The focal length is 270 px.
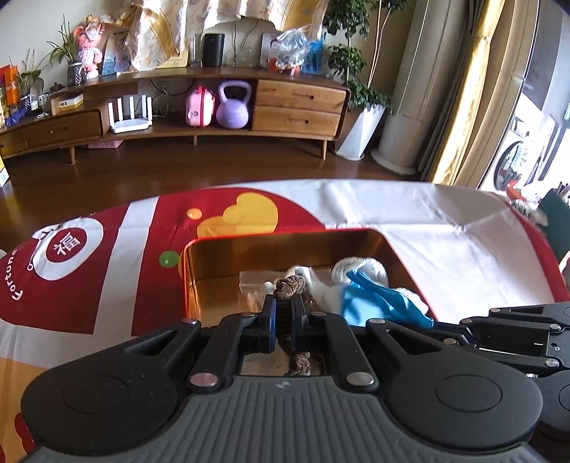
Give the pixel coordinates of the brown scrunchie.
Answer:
(290, 285)

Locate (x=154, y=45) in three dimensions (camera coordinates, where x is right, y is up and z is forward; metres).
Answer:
(-0.703, 1.062, 1.066)

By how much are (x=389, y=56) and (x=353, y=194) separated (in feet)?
4.916

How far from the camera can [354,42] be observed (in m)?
1.237

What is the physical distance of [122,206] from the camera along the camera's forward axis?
30.6cm

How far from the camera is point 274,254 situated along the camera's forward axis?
0.770 ft

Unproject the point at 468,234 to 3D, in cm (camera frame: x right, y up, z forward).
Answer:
(32.5, 0.4, 38.2)

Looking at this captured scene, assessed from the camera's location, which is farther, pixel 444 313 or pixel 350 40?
pixel 350 40

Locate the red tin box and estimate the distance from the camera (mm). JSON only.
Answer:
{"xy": [285, 242], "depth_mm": 229}

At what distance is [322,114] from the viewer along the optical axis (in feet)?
4.491

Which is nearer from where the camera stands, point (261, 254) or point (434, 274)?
point (261, 254)

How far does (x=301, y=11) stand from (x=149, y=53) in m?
0.887

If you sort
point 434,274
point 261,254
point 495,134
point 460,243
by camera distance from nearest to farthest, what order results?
point 261,254, point 434,274, point 460,243, point 495,134

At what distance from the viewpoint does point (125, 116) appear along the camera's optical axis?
1.254 metres

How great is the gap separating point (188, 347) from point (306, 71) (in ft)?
5.670

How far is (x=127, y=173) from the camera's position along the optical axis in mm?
1206

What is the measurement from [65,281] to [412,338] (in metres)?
0.300

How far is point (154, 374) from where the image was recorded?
5.8cm

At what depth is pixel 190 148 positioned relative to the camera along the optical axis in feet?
4.766
